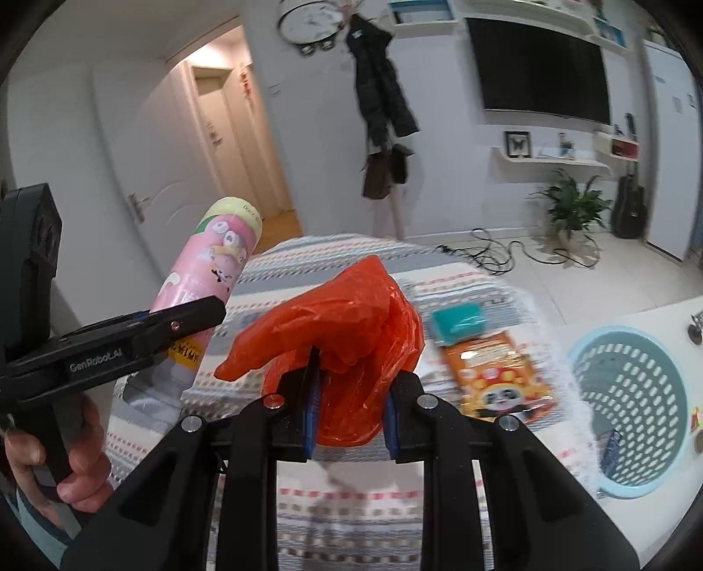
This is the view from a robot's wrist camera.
<question>Which lies at the greater depth: pixel (443, 405) or pixel (121, 241)?</question>
<answer>Pixel (121, 241) sits farther back.</answer>
<question>What distance separates pixel (496, 180) from the camera?</question>
<answer>Pixel (496, 180) sits about 5 feet away.</answer>
<question>I want to know how far pixel (135, 243) is from the camera.</question>
<answer>Somewhere near 4 feet.</answer>
<question>please estimate depth for pixel (290, 201)</question>
<answer>The depth is 11 feet.</answer>
<question>Determine the distance from pixel (260, 136) to pixel (121, 241).</question>
<answer>About 7 feet, straight-line.</answer>
<question>So which is further, pixel (340, 482) or pixel (260, 136)?</question>
<answer>Pixel (260, 136) is farther.</answer>
<question>How far do you reckon pixel (443, 405) is from pixel (135, 243)?</question>
<answer>Around 6 feet.</answer>
